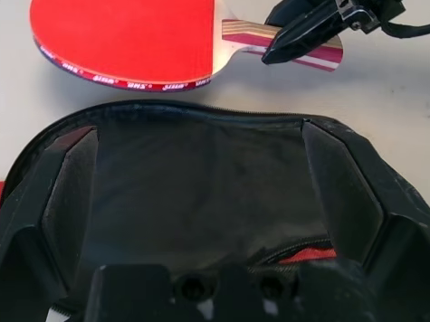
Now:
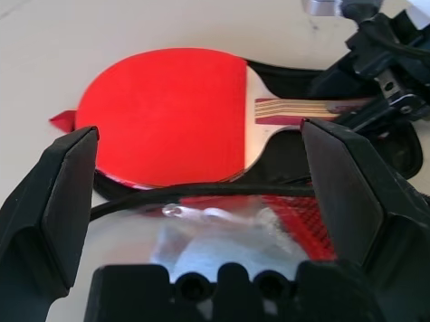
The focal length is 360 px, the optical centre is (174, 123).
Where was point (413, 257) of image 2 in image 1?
on the gripper
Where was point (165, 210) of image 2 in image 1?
hidden
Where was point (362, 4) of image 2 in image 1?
moved
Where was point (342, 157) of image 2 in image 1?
on the gripper
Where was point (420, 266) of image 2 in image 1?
on the gripper
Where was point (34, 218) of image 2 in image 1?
on the gripper
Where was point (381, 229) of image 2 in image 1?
on the gripper
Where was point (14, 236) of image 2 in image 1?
on the gripper
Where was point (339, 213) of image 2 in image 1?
on the gripper
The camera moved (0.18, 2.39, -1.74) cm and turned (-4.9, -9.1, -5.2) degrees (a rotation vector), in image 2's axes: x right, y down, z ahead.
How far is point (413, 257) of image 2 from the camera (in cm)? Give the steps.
Same point in image 1: it moves with the camera, so can't triangulate
Depth ≈ 7.1 cm
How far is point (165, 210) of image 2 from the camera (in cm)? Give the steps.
Same point in image 1: hidden, so can't triangulate
Depth ≈ 24.3 cm
